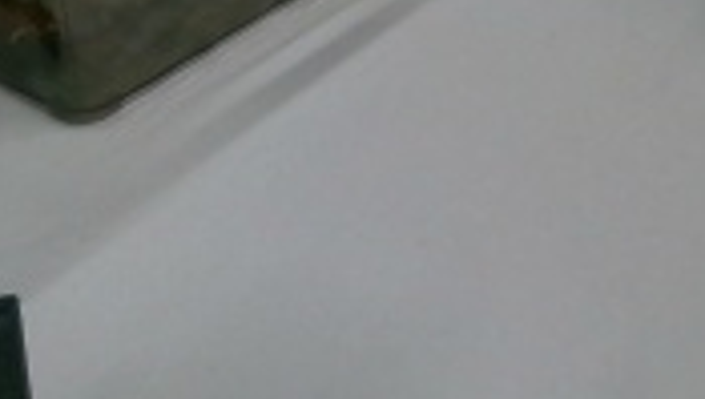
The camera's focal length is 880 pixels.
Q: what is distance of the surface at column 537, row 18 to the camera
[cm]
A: 29.0
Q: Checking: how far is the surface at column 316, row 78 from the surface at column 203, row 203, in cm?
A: 6.1
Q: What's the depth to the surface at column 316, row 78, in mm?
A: 254
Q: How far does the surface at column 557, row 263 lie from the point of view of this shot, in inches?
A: 8.1
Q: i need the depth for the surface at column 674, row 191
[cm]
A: 22.9
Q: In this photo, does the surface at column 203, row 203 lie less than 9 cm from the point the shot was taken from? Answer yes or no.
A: No.
